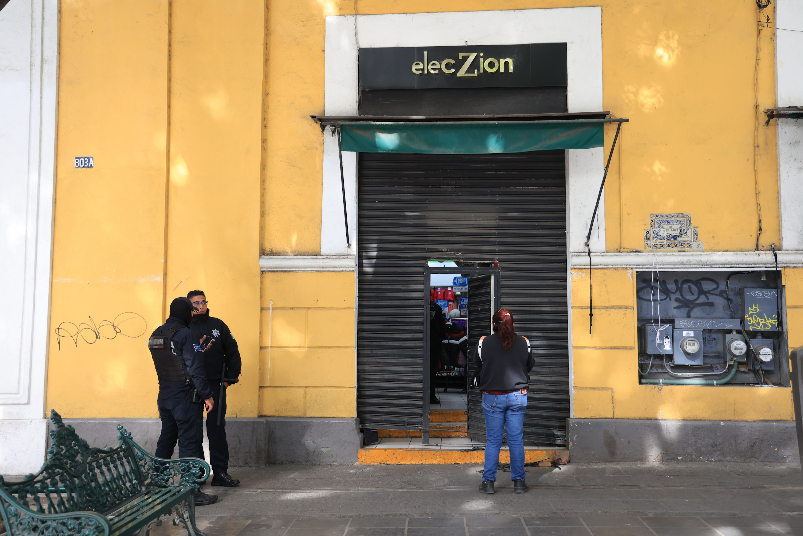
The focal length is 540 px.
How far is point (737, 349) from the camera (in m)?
6.398
